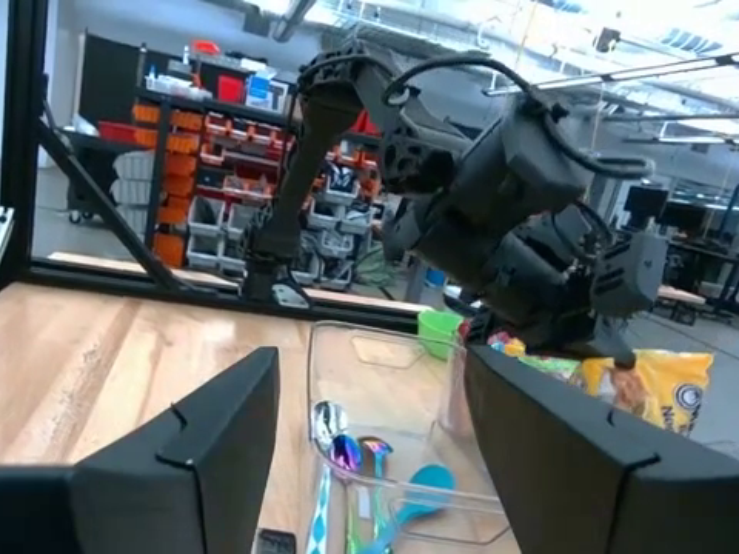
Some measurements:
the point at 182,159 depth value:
8.1ft
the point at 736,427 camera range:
10.3ft
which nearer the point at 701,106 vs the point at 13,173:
The point at 13,173
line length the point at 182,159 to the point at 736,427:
11.7ft
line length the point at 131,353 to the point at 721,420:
12.0ft
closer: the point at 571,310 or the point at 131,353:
The point at 571,310
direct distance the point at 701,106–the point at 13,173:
20.3ft
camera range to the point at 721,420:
10.5ft
